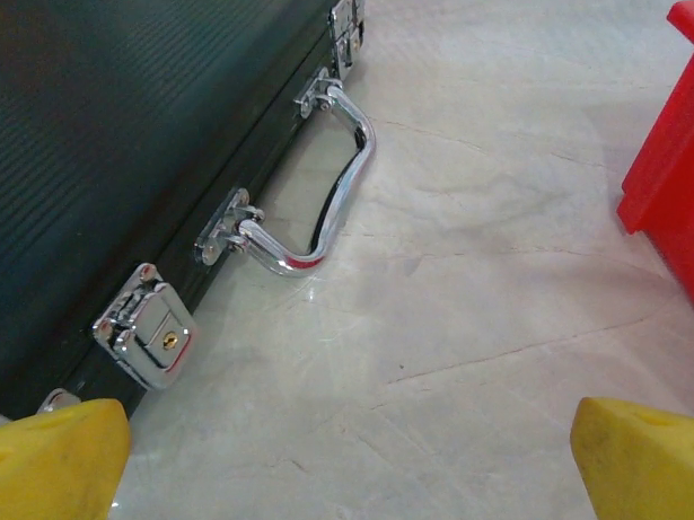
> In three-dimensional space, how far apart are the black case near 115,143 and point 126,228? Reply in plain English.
They're about 1.4 inches apart.
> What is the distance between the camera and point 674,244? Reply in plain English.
It's about 6.7 inches away.
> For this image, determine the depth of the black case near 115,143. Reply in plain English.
5.7 inches, roughly.
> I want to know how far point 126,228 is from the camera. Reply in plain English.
I'd estimate 5.0 inches.
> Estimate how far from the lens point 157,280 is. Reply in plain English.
5.3 inches.
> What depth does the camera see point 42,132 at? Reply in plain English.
Roughly 6.0 inches.
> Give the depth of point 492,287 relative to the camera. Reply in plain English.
About 7.0 inches.
